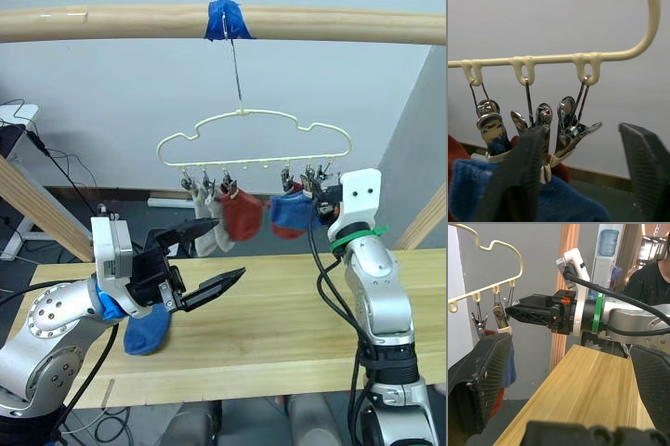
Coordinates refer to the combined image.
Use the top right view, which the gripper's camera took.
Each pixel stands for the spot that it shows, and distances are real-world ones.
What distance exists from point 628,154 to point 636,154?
0.012 metres

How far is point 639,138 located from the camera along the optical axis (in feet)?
0.260

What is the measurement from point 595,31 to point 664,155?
68.8 cm

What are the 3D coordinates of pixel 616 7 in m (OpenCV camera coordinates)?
(0.202, -0.364, 0.617)

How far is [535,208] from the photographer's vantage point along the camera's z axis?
3.08 inches

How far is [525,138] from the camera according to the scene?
0.085 m

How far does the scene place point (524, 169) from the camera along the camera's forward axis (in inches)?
2.67

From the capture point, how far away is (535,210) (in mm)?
79

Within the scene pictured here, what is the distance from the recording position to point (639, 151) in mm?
78

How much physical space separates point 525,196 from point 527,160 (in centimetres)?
1.3

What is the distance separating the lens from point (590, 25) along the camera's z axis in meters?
0.667

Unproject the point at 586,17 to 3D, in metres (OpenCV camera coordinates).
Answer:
(0.100, -0.345, 0.659)

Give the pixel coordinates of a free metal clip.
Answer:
(569, 124)

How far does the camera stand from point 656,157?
0.067m
